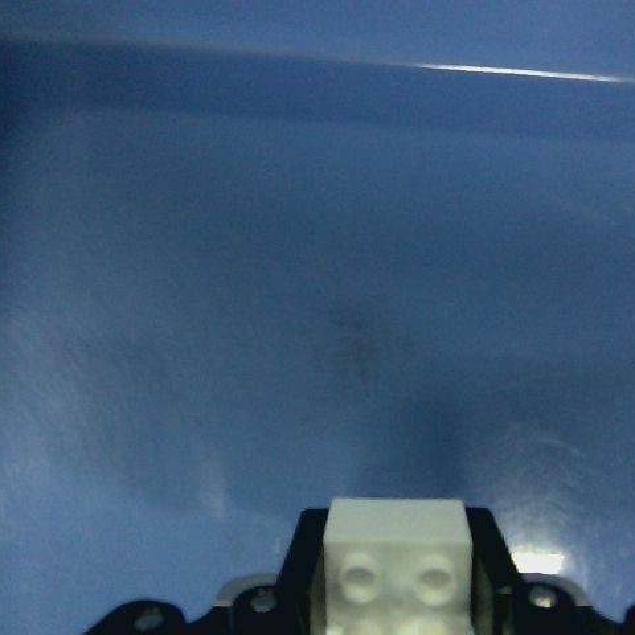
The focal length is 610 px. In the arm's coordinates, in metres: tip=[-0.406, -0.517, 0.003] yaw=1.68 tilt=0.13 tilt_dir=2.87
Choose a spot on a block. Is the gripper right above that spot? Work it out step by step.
Block: at (396, 554)
Spot straight below the gripper: (398, 539)
Error right in the image ≈ -0.004 m
Error up in the image ≈ 0.008 m (measured parallel to the ground, though from here the point appears below the landing spot)
Image right, in the arm's axes = (cos(yaw), sin(yaw)) = (cos(1.68), sin(1.68)) = (-0.109, 0.994)
Image up, in the arm's axes = (-sin(yaw), cos(yaw)) = (-0.994, -0.109)
Move = error right · image right + error up · image up = -0.004 · (-0.109, 0.994) + 0.008 · (-0.994, -0.109) = (-0.008, -0.005) m
New position = tip + move = (-0.406, -0.517) + (-0.008, -0.005) = (-0.414, -0.522) m
Distance to move = √((-0.008)² + (-0.005)²) = 0.009 m
Lined up (within 0.02 m)? 0.009 < 0.02, so yes
